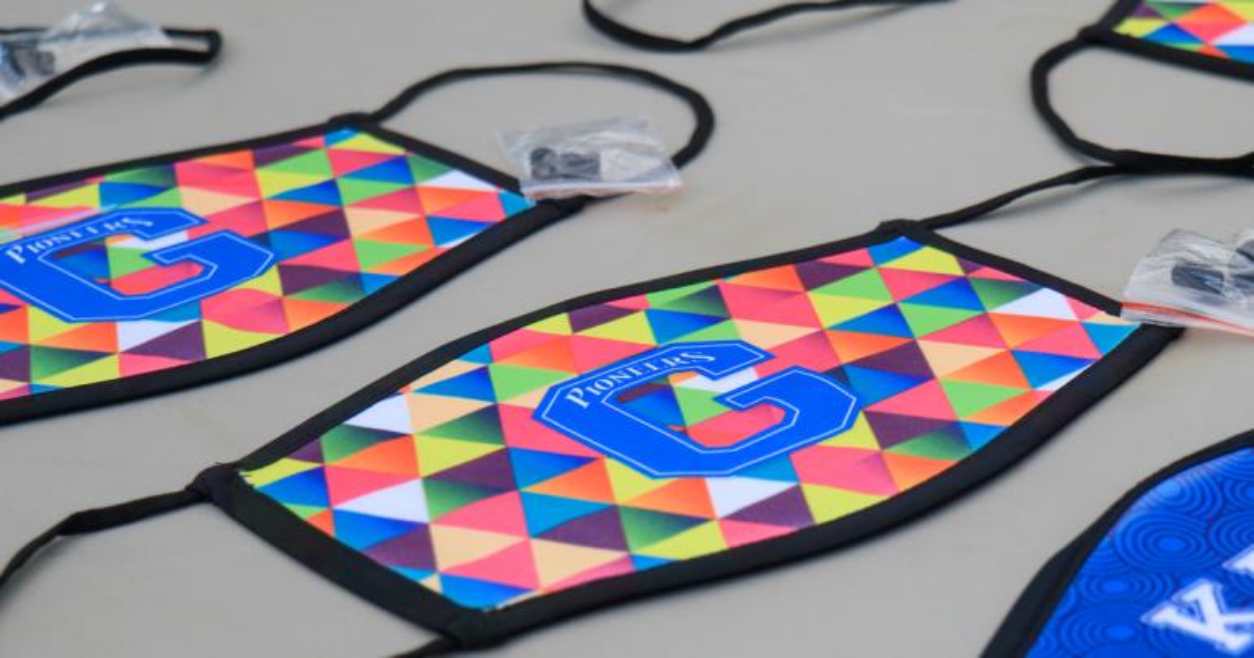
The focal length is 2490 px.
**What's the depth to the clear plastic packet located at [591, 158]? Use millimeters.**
668 millimeters or so.

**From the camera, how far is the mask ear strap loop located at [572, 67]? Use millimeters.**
740 millimeters or so.

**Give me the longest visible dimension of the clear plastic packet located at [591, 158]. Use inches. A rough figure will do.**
I make the clear plastic packet located at [591, 158] about 2 inches.

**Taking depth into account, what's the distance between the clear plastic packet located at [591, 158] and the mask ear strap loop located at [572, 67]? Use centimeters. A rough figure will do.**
About 8 centimeters apart.

